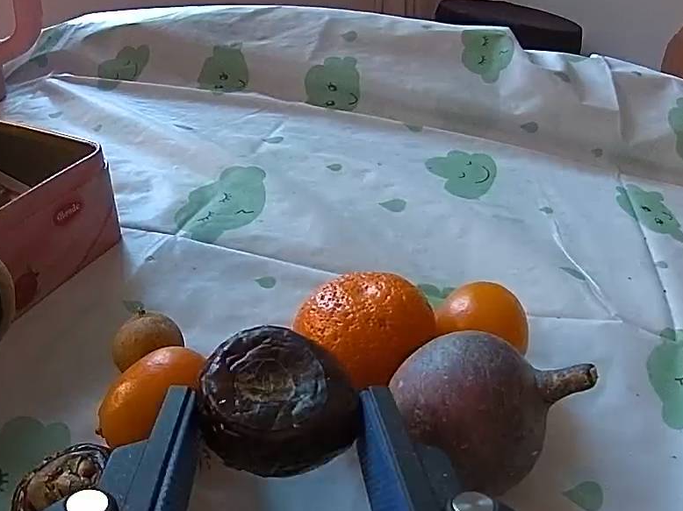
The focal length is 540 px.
Input: To make 'the small brownish fruit at 147,338 is ___ the camera than the dark wrinkled fruit at 275,400' true, which would you put in the blank, closer to or farther from?
Output: farther from
Input: To shrink the gap between the dark wrinkled fruit at 275,400 and the small brownish fruit at 147,338, which way in the picture should the dark wrinkled fruit at 275,400 be slid, right or left?
Output: left
Input: Setting something down next to the small brownish fruit at 147,338 but not between the dark wrinkled fruit at 275,400 and the small brownish fruit at 147,338, which side of the small brownish fruit at 147,338 should it go, left or right?
Output: left
Input: If a depth cutoff kept only the closer of the dark wrinkled fruit at 275,400 and the small brownish fruit at 147,338, would the dark wrinkled fruit at 275,400 be kept?
Output: yes
